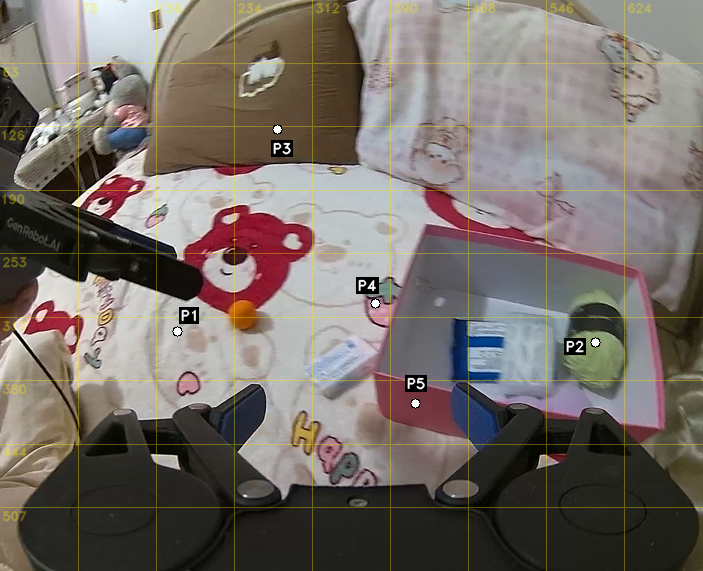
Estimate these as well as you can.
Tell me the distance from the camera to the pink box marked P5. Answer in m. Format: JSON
{"value_m": 0.299}
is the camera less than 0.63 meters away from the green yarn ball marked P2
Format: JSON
{"value": true}
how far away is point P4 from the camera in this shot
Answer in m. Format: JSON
{"value_m": 0.465}
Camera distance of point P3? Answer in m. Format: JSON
{"value_m": 0.668}
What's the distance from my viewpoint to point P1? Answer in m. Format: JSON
{"value_m": 0.464}
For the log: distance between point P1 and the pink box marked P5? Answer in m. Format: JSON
{"value_m": 0.359}
